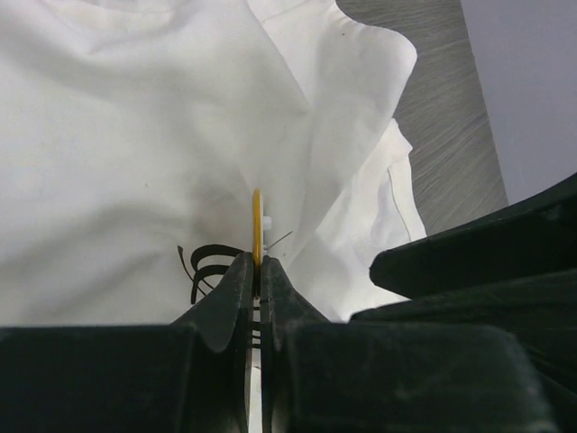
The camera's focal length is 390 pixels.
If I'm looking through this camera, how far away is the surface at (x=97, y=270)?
135 mm from the camera.
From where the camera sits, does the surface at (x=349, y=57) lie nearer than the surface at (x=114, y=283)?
nope
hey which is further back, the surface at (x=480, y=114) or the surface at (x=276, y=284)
That's the surface at (x=480, y=114).
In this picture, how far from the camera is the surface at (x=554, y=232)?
It's roughly 139 mm from the lens.
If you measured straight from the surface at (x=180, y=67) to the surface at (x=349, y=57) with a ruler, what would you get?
~122 mm
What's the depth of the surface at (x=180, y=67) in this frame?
It's about 148 mm away.
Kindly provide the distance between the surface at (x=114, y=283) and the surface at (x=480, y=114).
Somewhere around 428 mm.
